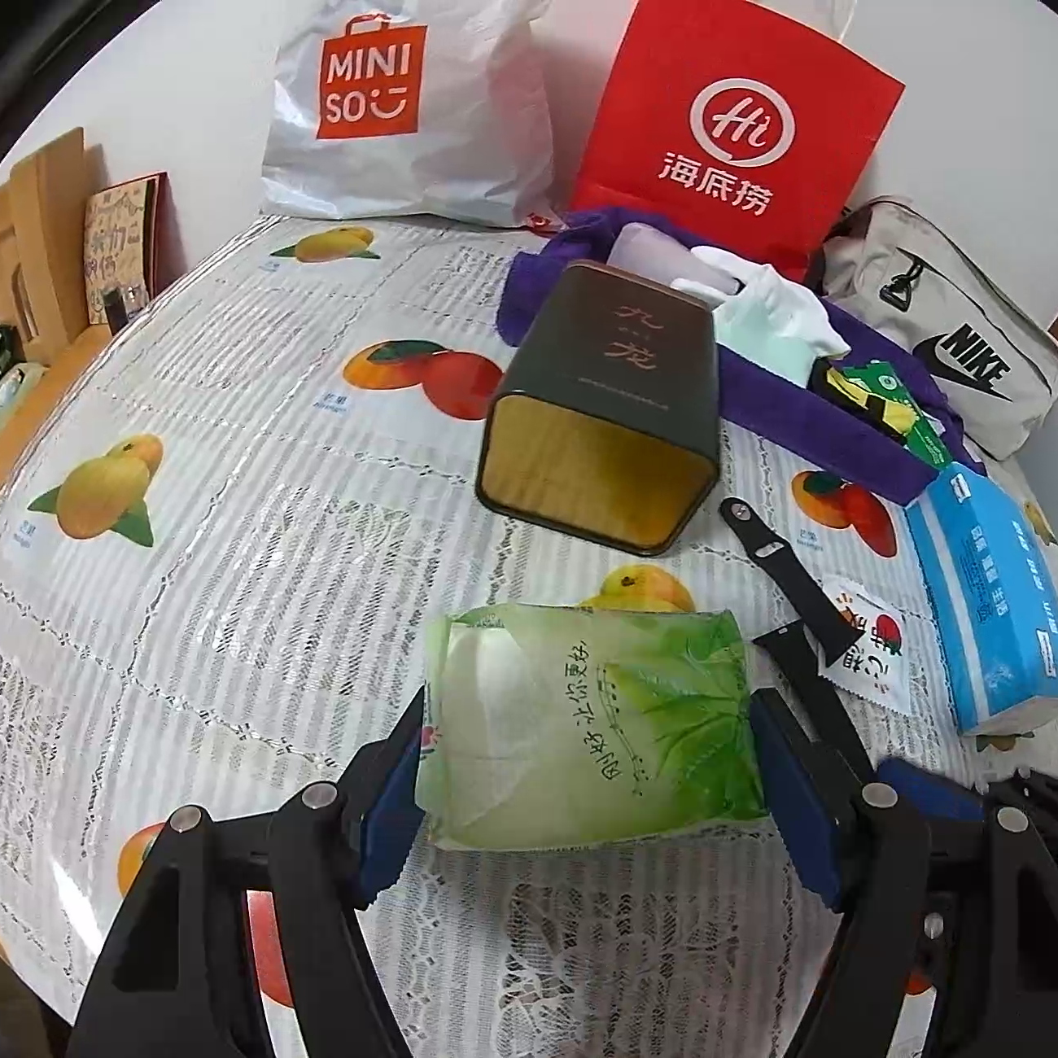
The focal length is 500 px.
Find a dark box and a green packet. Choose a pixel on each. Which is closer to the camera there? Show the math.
Dark box: at (604, 413), depth: about 15.2 cm
Green packet: at (567, 729), depth: about 9.9 cm
Compare the depths: 9.9 < 15.2
Closer: green packet
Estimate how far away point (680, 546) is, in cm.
21.6
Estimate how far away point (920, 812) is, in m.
0.064
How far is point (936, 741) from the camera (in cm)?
20.0
